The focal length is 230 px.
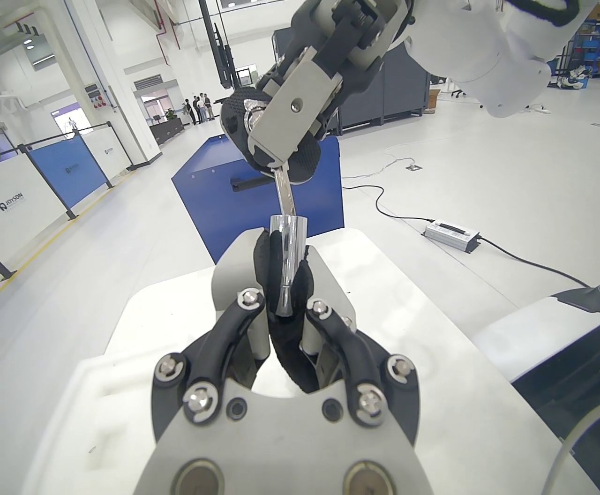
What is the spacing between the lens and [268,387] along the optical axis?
0.31 m

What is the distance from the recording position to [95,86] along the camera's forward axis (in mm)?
4229

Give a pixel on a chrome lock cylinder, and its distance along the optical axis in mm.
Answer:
[290, 244], 113 mm

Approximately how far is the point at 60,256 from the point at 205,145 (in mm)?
2706

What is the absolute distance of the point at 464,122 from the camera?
10.732 ft

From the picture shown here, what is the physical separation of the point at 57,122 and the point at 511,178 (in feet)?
24.97

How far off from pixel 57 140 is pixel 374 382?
5.56 m

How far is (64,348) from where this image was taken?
125.8cm

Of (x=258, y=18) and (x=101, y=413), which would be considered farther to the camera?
(x=258, y=18)

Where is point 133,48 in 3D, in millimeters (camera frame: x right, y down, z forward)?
(-3757, -4971, 5040)

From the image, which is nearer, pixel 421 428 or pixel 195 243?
pixel 421 428

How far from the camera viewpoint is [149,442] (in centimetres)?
25.0

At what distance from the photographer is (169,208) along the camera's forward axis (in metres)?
2.79

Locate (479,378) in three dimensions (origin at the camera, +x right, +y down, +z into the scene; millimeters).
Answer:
(239, 157, 261)

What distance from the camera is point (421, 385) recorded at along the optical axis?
0.27 metres

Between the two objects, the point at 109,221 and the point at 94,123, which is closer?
the point at 109,221

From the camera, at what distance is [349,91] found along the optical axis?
11.0 centimetres

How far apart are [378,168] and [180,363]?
286.3 centimetres

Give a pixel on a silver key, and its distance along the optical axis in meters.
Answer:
[286,194], 0.121 meters
